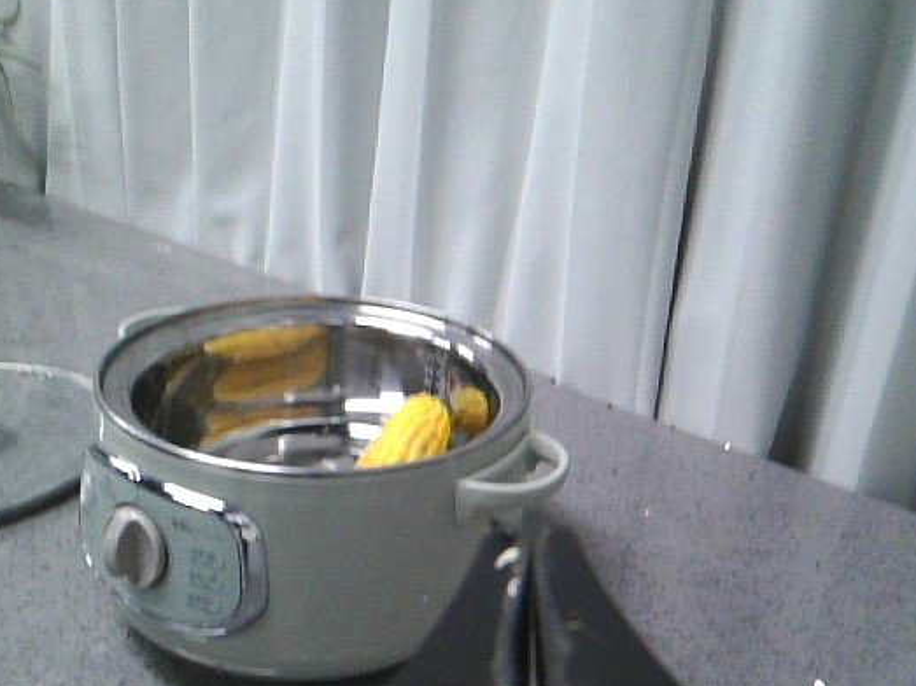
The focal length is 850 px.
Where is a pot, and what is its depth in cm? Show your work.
Position in the image: (263, 559)
Edge pixels: (85, 472), (533, 503)
Size in the image = √((533 - 85)² + (503 - 472)²) = 449 px
True size ≈ 22.1 cm
Depth = focal length × true size / size in the image = 850 × 22.1 / 449 = 41.8 cm
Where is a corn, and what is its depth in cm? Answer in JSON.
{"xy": [419, 431], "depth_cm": 53.2}
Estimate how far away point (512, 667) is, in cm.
8.3
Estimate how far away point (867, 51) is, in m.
0.668
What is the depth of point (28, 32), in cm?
120.9
